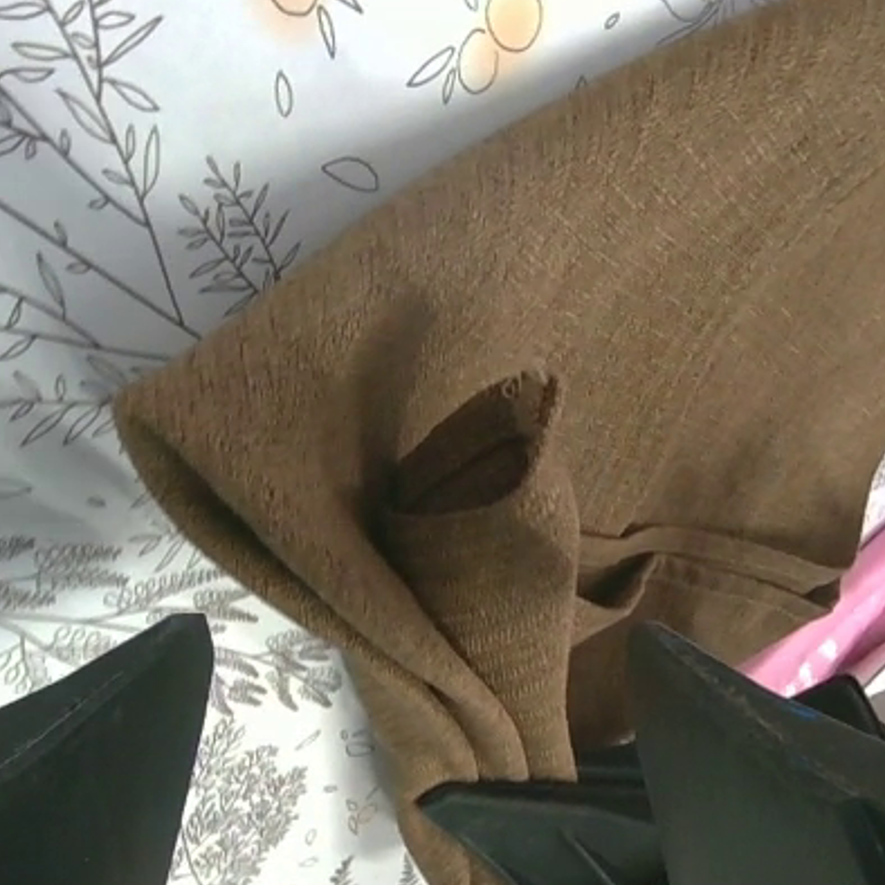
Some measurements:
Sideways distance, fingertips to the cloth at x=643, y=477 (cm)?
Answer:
It's 6.1cm to the right.
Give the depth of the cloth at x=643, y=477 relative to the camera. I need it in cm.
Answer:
Depth: 23.9cm.
